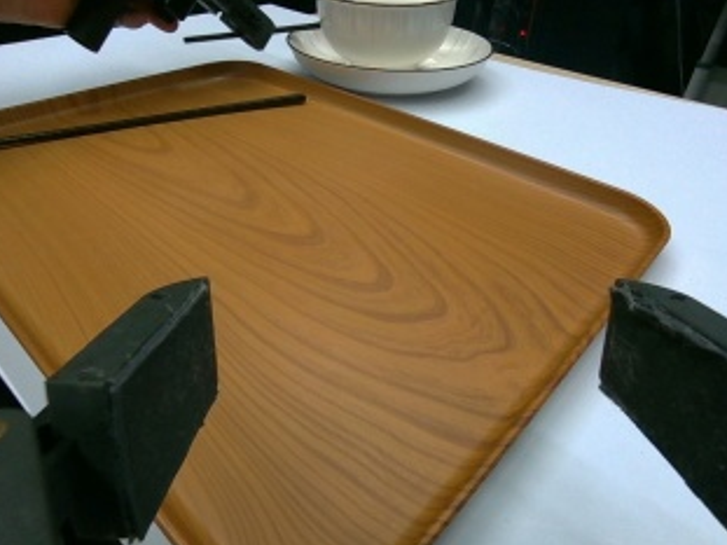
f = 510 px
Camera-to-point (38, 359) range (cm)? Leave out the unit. 17.8
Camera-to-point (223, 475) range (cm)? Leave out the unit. 15.1
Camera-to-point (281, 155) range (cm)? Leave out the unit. 32.3
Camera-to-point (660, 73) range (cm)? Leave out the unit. 164.4
